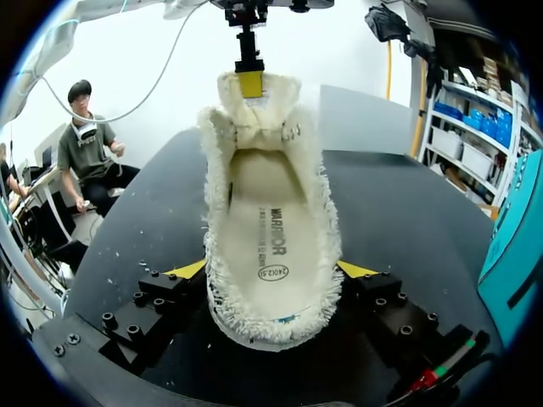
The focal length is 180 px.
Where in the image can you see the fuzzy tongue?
(253,114)

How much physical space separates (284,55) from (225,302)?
1.65m

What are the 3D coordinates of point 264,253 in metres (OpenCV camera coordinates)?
(-0.005, 0.034, 0.111)

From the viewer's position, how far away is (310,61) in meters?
1.18

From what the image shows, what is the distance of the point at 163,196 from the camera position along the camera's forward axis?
203 mm

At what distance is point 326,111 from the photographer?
31.9cm

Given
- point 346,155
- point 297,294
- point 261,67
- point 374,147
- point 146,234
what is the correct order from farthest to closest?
point 374,147 > point 346,155 > point 146,234 > point 261,67 > point 297,294

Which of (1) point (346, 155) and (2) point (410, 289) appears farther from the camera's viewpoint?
(1) point (346, 155)

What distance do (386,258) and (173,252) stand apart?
7.18 inches

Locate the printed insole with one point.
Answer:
(267, 230)

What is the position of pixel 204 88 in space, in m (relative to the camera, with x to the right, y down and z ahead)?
(-0.552, -0.906, 1.165)

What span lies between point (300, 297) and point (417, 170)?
0.40m

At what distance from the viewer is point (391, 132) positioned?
35.8 cm

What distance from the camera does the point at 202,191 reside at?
21.3cm

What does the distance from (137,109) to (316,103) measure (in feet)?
5.30

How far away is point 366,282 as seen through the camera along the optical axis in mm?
70

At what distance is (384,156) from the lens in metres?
0.36

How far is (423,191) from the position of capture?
230 millimetres

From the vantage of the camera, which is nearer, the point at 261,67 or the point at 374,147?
the point at 261,67
